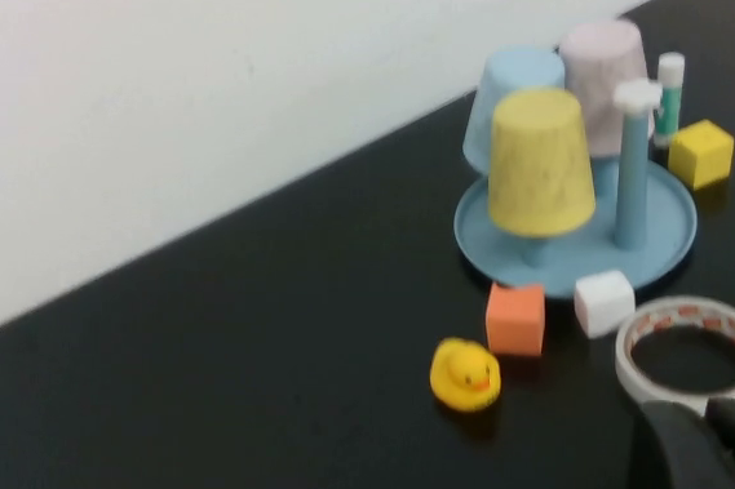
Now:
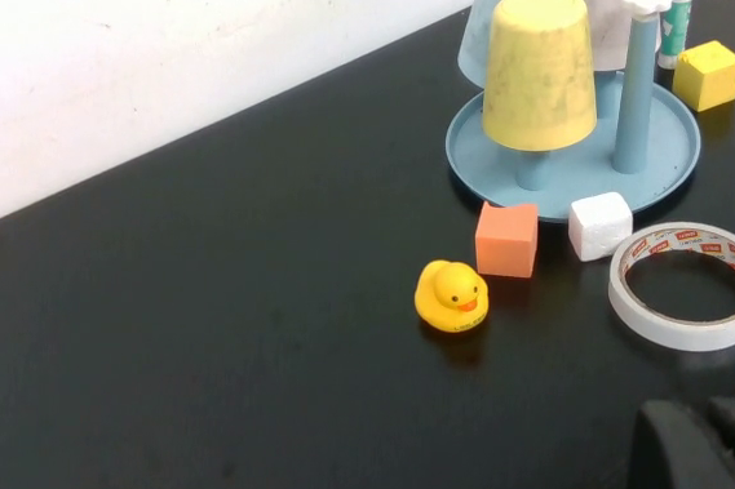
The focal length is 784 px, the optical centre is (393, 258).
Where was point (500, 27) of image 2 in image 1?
[500, 127]
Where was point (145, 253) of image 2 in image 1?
[174, 340]
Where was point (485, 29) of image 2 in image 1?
[486, 125]
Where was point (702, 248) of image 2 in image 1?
[703, 323]
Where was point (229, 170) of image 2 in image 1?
[251, 257]
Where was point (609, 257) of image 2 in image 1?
[614, 333]
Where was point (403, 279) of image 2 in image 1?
[418, 358]
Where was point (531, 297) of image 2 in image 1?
[541, 373]
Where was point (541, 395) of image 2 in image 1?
[555, 472]
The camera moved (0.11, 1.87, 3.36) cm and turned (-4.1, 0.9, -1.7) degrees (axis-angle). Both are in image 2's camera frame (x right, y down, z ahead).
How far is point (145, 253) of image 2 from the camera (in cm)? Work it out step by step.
In image 1: (174, 340)
Lens distortion: small
Corrected for the turn = (174, 340) rotated by (4.1, -0.9, 1.7) degrees = (160, 277)
Parallax in y = 277 - 253 = 24 px
Pixels from centre = 277 - 258 = 19 px
Depth = (focal length * move down - pixels from centre * move ahead) / parallax = (784 * 1.87 - 19 * 3.36) / 24 = (1466.08 - 63.84) / 24 = 1402.24 / 24 = 58.4 cm
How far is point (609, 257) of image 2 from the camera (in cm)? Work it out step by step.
In image 1: (614, 333)
Lens distortion: small
Corrected for the turn = (614, 333) rotated by (4.1, -0.9, 1.7) degrees = (598, 283)
Parallax in y = 283 - 257 = 26 px
Pixels from centre = 283 - 258 = 25 px
Depth = (focal length * move down - pixels from centre * move ahead) / parallax = (784 * 1.87 - 25 * 3.36) / 26 = (1466.08 - 84) / 26 = 1382.08 / 26 = 53.2 cm
